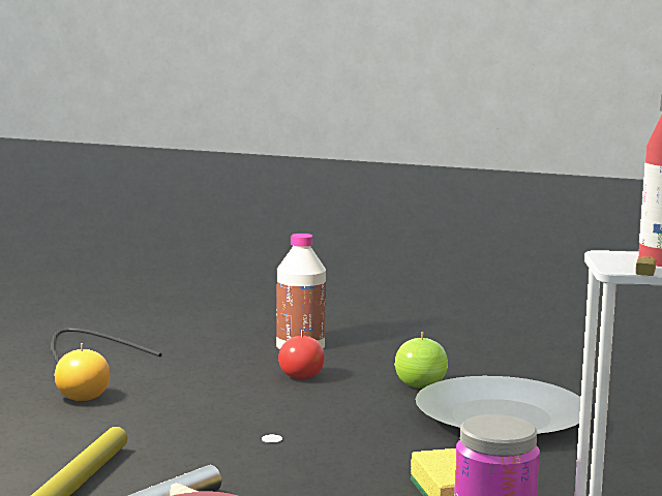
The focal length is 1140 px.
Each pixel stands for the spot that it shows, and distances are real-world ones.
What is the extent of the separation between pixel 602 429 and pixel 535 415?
17.79 inches

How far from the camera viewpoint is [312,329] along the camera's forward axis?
5.307ft

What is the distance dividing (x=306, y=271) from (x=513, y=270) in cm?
67.8

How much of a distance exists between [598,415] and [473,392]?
1.700ft

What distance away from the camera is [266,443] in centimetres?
127.9

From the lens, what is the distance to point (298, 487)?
45.82 inches

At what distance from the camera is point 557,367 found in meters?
1.570

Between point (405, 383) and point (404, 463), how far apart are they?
0.813ft

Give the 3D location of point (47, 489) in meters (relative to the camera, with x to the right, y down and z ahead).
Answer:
(-0.269, 0.229, 1.090)

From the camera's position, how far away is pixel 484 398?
1425 millimetres

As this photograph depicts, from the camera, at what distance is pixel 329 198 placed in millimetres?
2938

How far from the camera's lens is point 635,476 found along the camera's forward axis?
3.938 feet

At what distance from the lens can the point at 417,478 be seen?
1.161m

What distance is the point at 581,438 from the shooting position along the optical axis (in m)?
1.001

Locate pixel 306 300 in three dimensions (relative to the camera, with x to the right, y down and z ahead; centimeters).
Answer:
(-3.4, 7.3, 160.5)

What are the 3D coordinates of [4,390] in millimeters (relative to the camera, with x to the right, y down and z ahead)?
(-409, 179, 1445)
